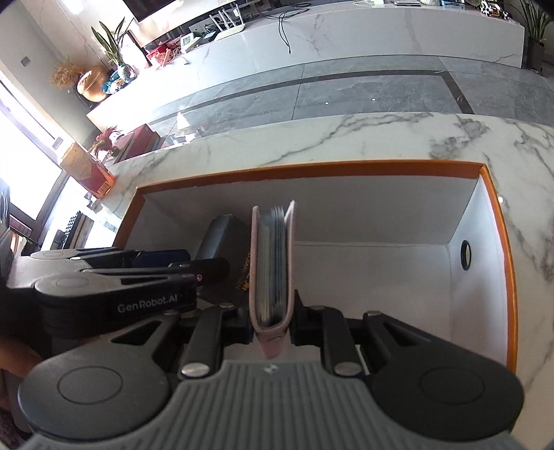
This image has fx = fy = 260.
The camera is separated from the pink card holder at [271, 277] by ten centimetres.
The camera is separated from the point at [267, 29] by one hundred ten centimetres.
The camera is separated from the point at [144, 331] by seven centimetres.
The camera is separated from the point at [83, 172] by forty-four centimetres.
